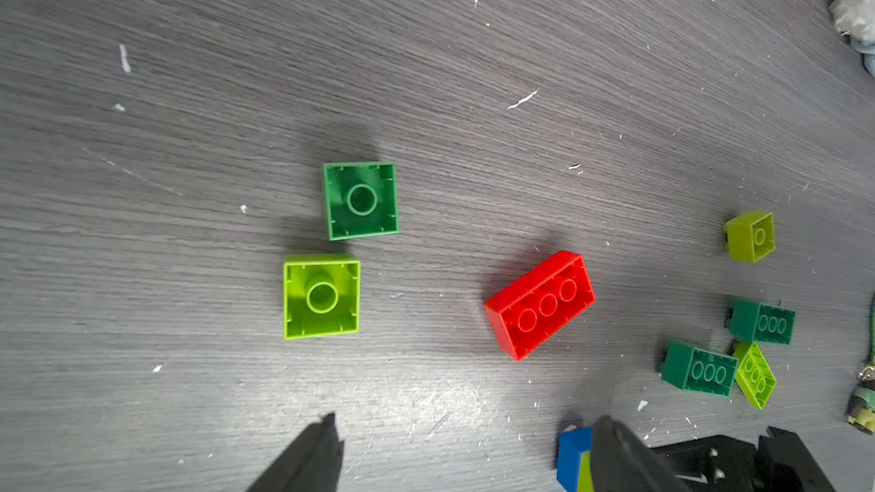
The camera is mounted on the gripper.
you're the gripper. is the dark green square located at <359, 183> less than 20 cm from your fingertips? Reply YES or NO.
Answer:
YES
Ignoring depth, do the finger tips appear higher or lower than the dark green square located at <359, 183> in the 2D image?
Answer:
lower
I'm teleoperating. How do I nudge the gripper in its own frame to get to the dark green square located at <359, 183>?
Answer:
left by 4.5 cm, then up by 2.7 cm, then forward by 10.4 cm
